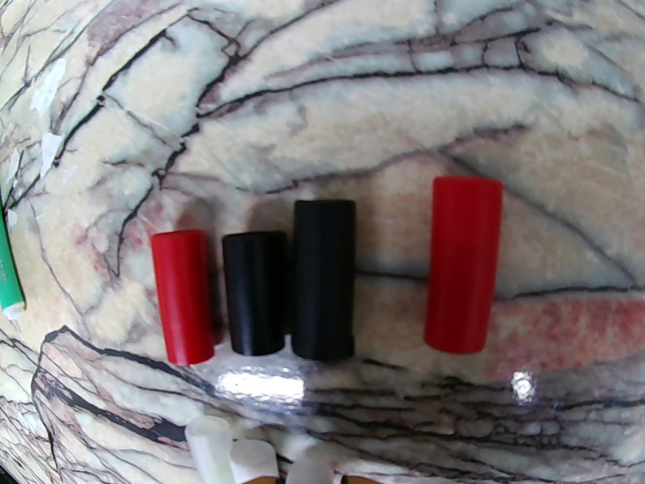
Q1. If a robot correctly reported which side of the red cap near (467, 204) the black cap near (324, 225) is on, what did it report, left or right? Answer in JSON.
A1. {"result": "left"}

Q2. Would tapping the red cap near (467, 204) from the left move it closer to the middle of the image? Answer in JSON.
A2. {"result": "no"}

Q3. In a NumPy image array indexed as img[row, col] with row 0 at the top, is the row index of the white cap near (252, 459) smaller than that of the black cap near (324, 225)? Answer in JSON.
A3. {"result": "no"}

